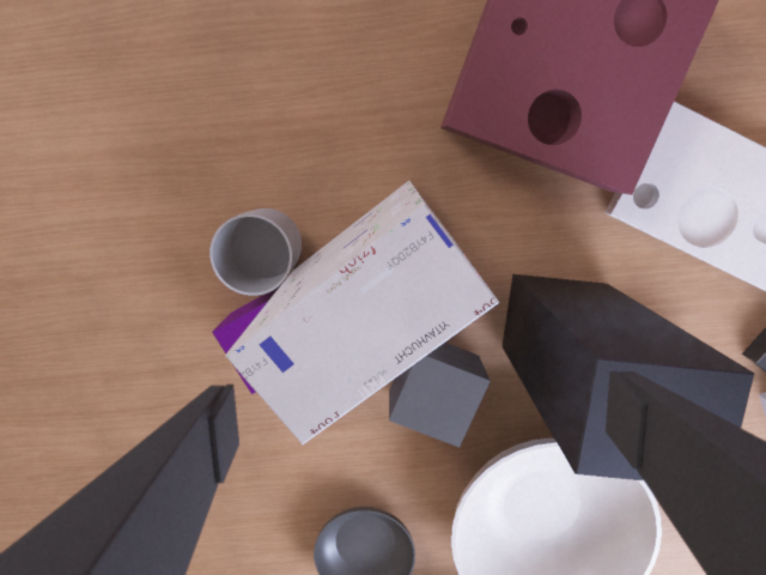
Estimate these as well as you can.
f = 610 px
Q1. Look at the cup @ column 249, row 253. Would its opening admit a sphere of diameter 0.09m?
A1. No

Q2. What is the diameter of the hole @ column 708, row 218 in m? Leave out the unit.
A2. 0.04

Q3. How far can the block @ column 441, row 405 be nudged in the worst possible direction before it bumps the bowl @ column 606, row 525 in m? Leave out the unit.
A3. 0.03

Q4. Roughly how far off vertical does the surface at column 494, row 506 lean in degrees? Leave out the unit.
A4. 83

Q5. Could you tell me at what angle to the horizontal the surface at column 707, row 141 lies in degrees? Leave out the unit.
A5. 0

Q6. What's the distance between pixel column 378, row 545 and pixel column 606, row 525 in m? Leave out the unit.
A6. 0.19

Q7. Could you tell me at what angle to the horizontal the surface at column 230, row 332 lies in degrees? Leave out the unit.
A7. 1

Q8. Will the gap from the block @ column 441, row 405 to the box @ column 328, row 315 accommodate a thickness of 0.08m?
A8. No

